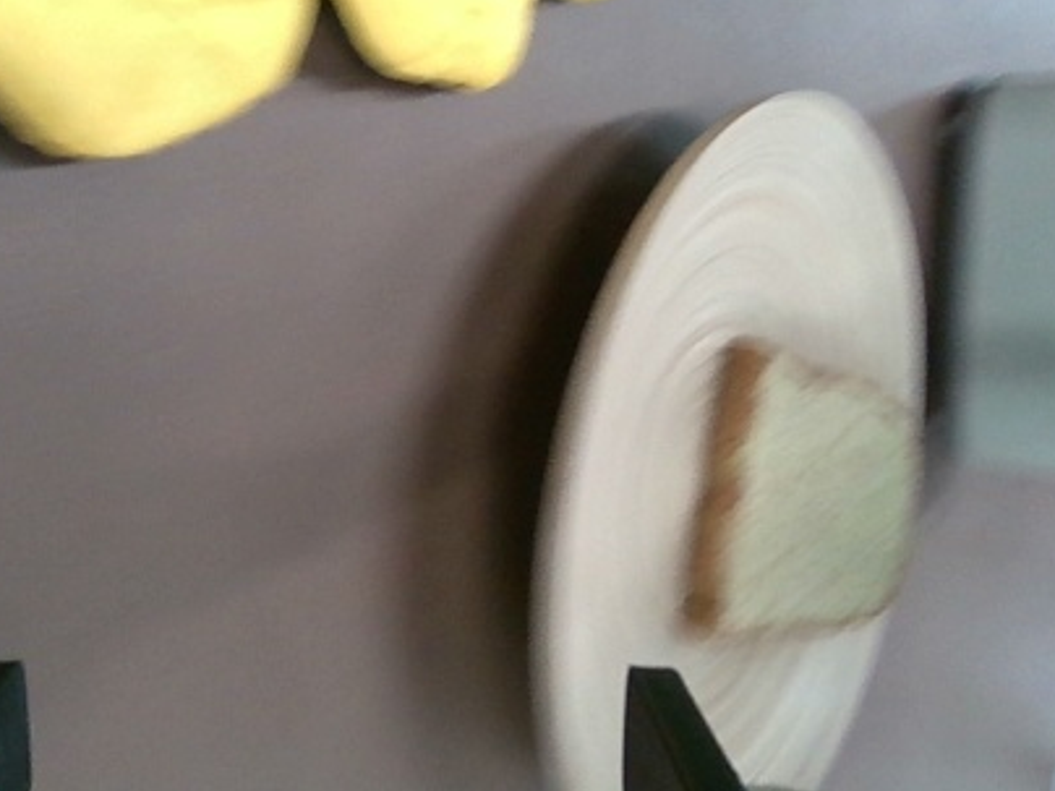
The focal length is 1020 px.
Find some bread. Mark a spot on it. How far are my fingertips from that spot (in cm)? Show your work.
Where the fingertips would meet: pixel (326, 725), depth ~ 16.4 cm
Bread: pixel (813, 455), depth ~ 39.0 cm
Forward = object depth - fingertip depth = 39.0 - 16.4 = 22.6 cm
Right of the fingertips ~ 17.4 cm
Down from the fingertips ~ -1.9 cm
Distance = sqrt(forward**2 + right**2 + down**2) = sqrt(22.6**2 + 17.4**2 + (-1.9)**2) = 28.6 cm
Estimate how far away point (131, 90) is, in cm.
19.3
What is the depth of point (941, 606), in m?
0.69
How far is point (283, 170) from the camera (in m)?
0.24
